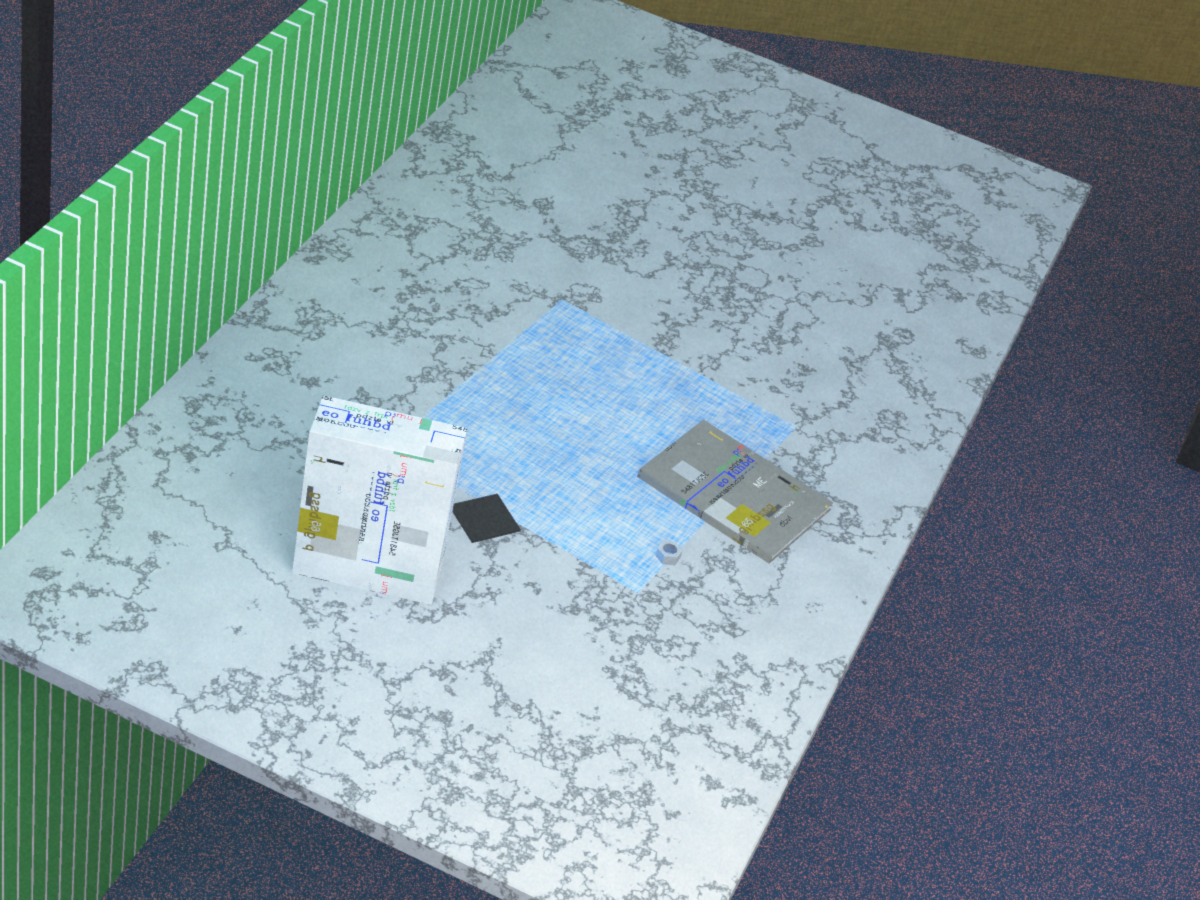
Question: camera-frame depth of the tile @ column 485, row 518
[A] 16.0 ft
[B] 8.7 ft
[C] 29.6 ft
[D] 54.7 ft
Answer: B

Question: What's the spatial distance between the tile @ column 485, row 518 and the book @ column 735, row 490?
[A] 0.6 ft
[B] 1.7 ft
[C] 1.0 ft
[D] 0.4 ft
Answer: C

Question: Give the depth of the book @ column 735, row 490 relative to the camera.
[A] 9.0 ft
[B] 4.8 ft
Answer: A

